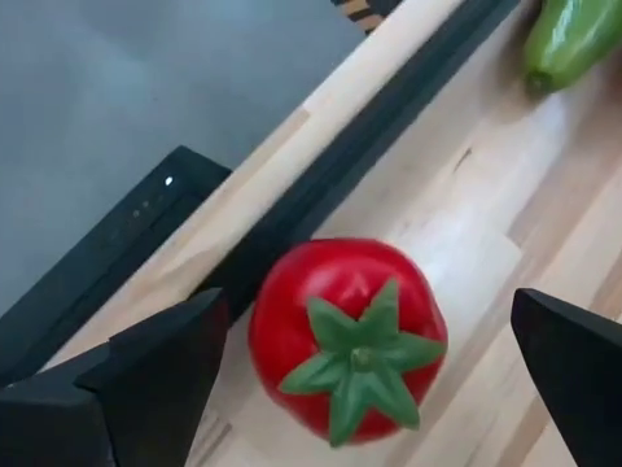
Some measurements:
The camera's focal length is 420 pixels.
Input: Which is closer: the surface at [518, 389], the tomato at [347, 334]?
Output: It looks like the tomato at [347, 334] is nearer.
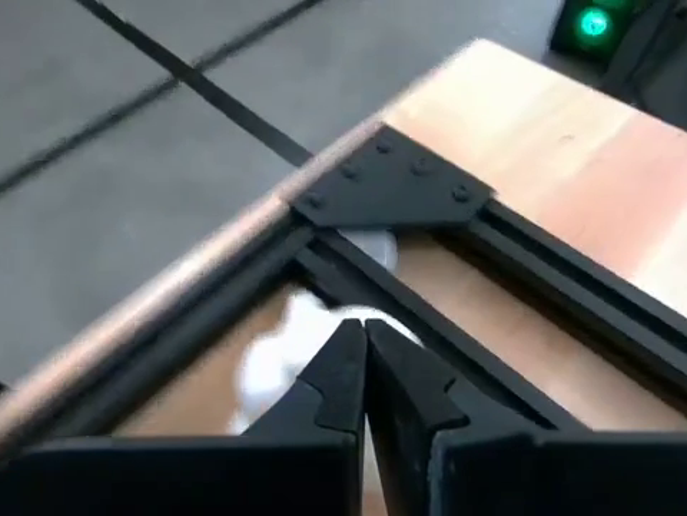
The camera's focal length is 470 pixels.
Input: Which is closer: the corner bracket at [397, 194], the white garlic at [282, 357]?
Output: It looks like the white garlic is nearer.
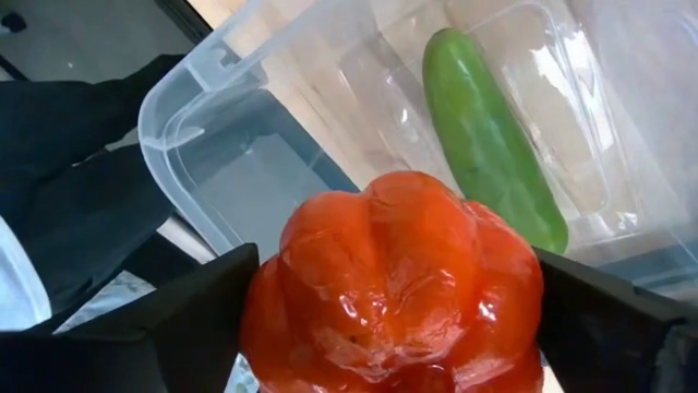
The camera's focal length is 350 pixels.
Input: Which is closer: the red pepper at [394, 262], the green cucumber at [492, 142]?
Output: It looks like the red pepper is nearer.
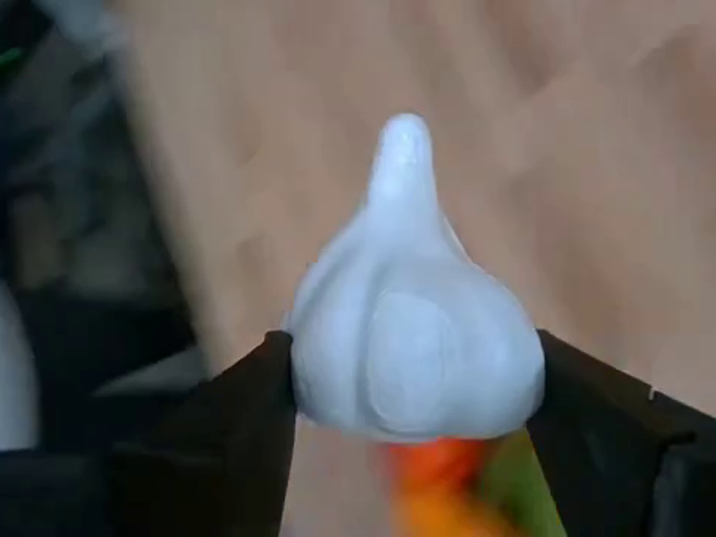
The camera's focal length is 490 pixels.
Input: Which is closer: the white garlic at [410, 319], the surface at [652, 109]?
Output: It looks like the white garlic at [410, 319] is nearer.
